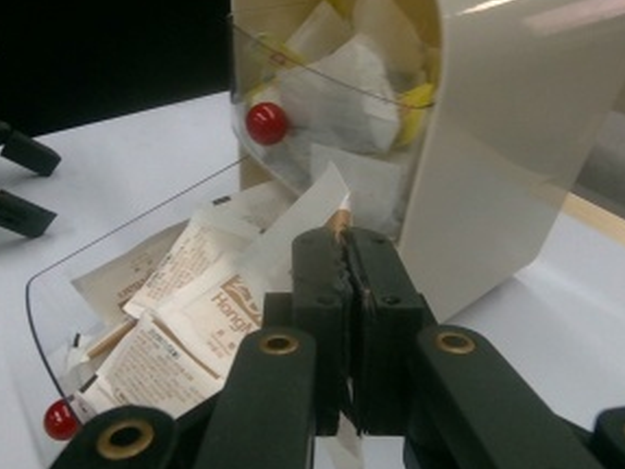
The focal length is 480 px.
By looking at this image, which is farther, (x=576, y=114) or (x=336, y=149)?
(x=576, y=114)

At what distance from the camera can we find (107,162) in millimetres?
404

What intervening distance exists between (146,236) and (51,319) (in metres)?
0.059

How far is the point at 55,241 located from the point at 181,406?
0.200 m

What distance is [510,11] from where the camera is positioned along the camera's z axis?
0.155 meters

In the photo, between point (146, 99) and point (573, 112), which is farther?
point (146, 99)

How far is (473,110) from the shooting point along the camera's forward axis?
16.4 centimetres

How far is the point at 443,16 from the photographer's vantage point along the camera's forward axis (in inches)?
5.42

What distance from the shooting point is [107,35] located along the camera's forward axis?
47.8 cm

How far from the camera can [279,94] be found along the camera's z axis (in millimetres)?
191

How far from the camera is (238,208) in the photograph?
25.9 cm

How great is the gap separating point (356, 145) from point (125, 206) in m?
0.248

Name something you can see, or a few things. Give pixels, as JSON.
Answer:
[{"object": "white sachet", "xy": [312, 219]}]

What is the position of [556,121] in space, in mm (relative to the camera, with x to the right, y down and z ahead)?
(108, -50, 213)

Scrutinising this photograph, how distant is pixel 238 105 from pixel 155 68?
35.8cm

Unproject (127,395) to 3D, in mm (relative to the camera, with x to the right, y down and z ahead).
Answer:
(-78, 68, 197)

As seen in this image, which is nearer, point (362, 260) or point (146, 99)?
point (362, 260)

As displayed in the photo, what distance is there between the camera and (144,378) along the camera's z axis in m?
0.197
